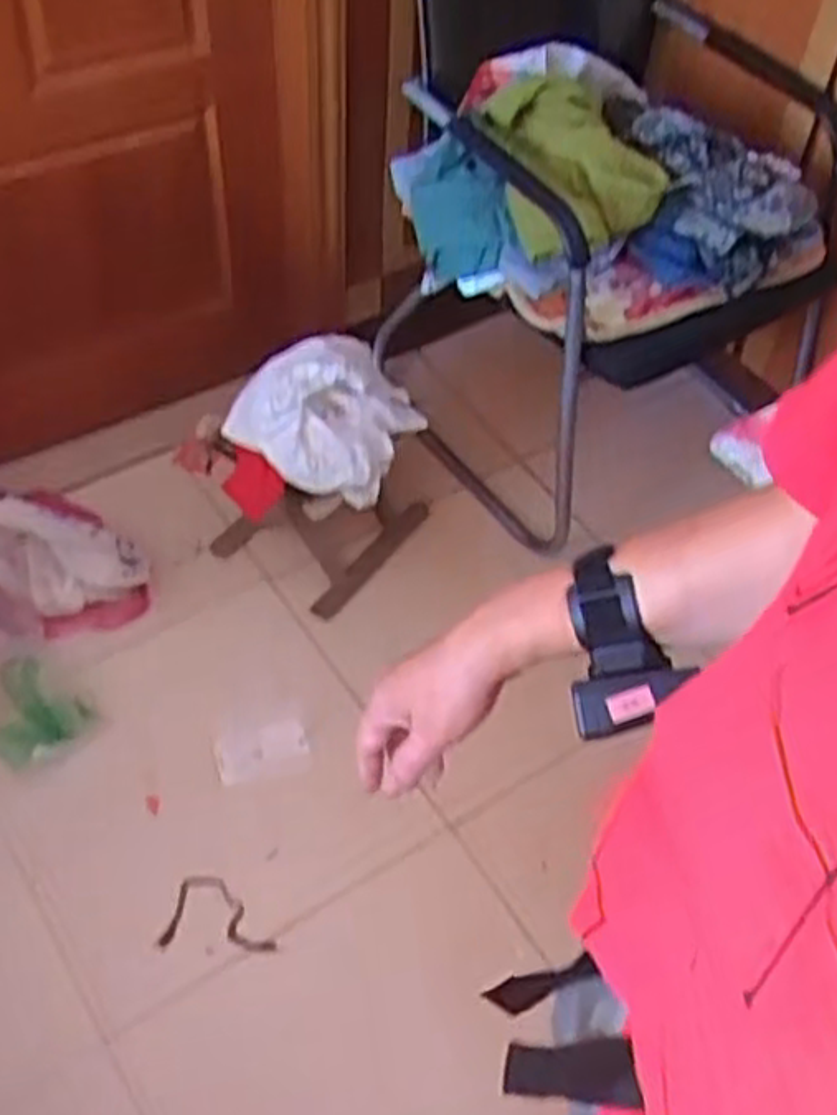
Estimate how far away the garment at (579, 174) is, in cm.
161.0
